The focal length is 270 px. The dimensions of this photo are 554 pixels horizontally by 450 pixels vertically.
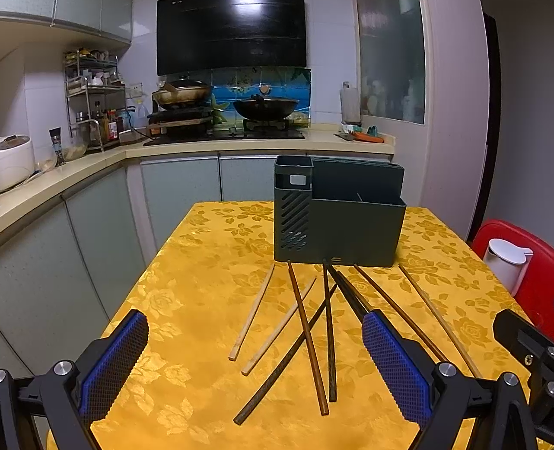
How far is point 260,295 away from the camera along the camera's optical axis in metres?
0.360

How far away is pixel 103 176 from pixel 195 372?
93.8 cm

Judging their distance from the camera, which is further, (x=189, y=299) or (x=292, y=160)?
(x=292, y=160)

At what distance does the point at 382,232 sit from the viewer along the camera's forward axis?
40.2 cm

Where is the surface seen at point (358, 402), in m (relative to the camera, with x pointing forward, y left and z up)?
(0.211, -0.085, -0.172)

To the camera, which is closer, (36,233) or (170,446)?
(170,446)

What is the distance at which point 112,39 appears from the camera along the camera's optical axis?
101.7 centimetres

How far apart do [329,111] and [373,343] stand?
5.346ft

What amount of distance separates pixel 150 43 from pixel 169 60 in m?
0.280

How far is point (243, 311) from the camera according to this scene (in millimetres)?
335

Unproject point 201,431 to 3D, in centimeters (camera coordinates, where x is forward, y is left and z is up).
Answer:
(18.0, 6.4, -18.6)

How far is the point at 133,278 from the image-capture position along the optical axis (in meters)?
1.145

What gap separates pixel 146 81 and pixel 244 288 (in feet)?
5.235

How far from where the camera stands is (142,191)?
110.9cm

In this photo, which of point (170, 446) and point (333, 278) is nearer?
point (170, 446)

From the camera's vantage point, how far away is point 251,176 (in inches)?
43.54

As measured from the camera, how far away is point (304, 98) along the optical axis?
4.848 feet

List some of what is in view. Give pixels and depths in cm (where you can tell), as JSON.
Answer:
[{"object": "rice cooker", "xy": [5, 160]}, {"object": "kitchen counter", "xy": [38, 195], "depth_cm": 51.2}, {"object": "yellow floral tablecloth", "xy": [185, 298], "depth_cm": 35.0}, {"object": "white lidded jug", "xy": [509, 262]}, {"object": "dark green utensil holder", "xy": [338, 221], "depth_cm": 40.2}]
